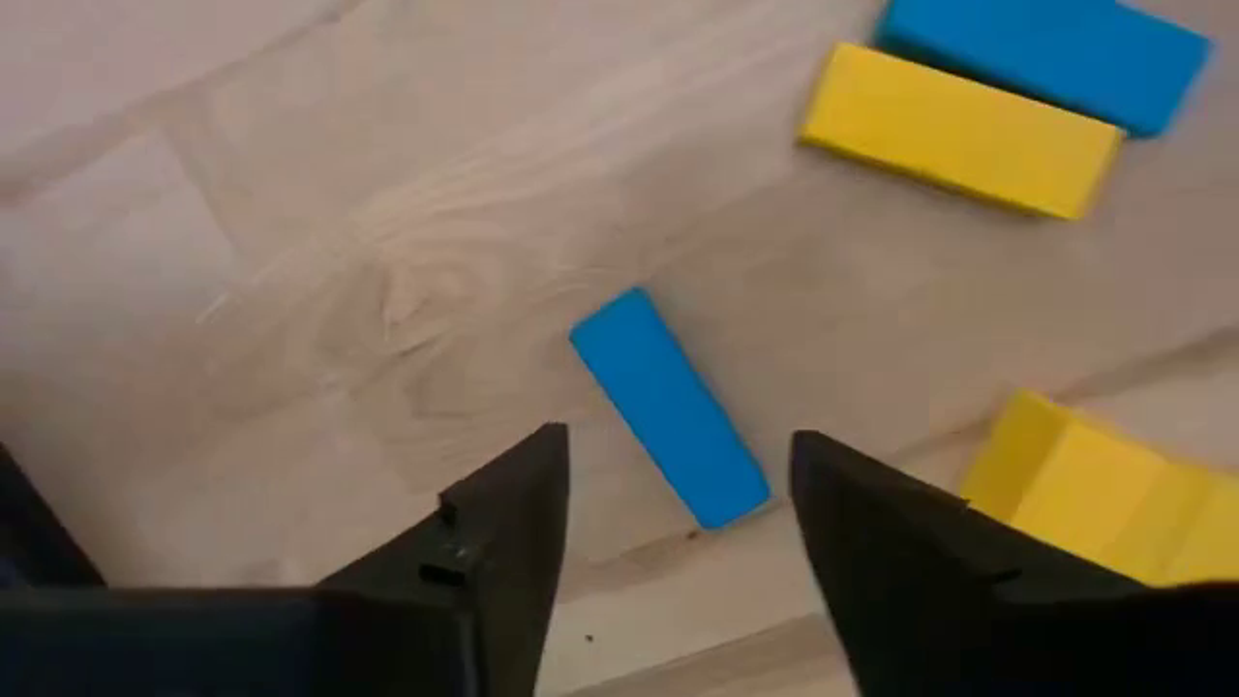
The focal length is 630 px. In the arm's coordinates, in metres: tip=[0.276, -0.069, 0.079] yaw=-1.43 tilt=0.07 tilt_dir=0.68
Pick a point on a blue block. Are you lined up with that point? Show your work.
Blue block: at (666, 405)
Where the gripper would land: (670, 350)
Offset right in the image ≈ -0.001 m
Offset up in the image ≈ -0.016 m
Image right, in the arm's axes = (cos(yaw), sin(yaw)) = (cos(-1.43), sin(-1.43)) = (0.140, -0.990)
Image up, in the arm's axes = (-sin(yaw), cos(yaw)) = (0.990, 0.140)
Move = offset right × image right + offset up × image up = -0.001 × (0.140, -0.990) + (-0.016) × (0.990, 0.140) = (-0.016, -0.001) m
Goal = tip + move = (0.276, -0.069) + (-0.016, -0.001) = (0.260, -0.070) m
Length of the move = √((-0.016)² + (-0.001)²) = 0.016 m
Lined up (within 0.02 m)? 0.016 < 0.02, so yes
